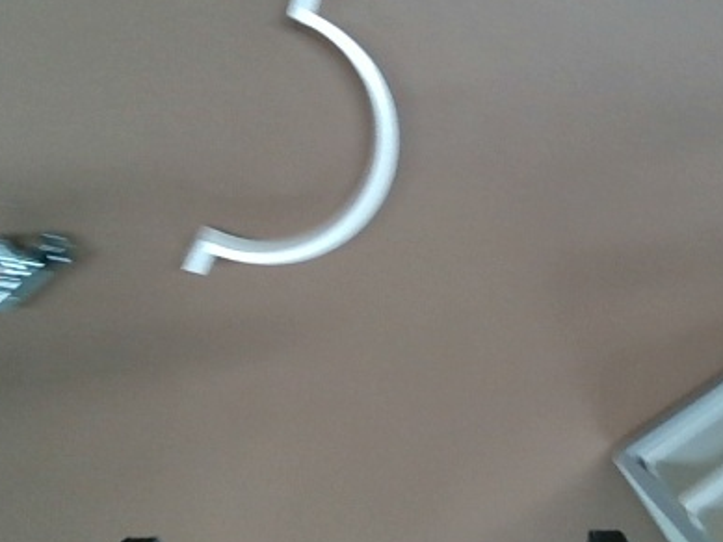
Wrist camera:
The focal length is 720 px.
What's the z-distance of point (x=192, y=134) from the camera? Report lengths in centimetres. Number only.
46.4
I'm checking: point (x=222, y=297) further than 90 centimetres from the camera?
no
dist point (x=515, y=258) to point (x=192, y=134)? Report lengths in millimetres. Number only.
236
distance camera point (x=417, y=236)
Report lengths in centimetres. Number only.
50.1
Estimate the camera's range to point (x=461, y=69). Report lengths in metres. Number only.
0.469
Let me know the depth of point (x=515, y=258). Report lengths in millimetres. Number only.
514
